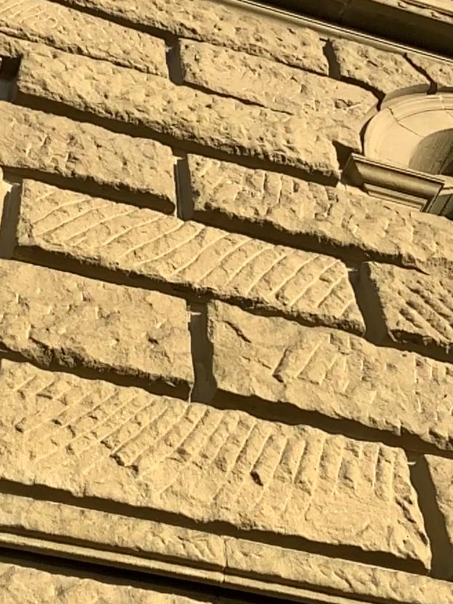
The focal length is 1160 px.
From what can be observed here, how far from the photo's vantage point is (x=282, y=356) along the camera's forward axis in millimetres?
3739

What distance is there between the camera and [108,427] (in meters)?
3.21

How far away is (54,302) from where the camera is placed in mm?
3557

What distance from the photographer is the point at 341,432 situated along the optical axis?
3543mm

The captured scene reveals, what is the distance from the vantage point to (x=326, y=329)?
394cm

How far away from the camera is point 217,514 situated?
123 inches

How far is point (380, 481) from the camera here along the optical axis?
11.3 feet

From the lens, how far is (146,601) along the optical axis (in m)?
2.81

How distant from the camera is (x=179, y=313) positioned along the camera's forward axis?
3.73 m
